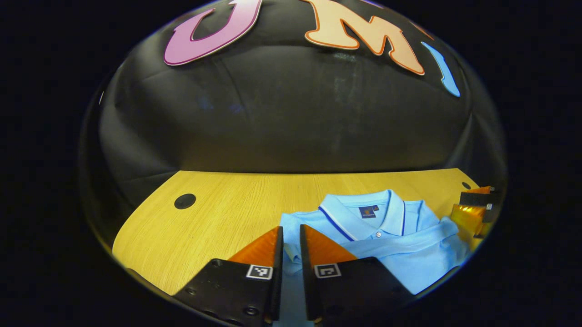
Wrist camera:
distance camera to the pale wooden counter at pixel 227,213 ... 0.22m.
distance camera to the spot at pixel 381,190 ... 0.27m.
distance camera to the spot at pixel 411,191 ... 0.25m.
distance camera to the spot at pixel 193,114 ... 0.24m.
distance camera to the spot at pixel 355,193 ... 0.27m.
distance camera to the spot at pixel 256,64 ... 0.20m.
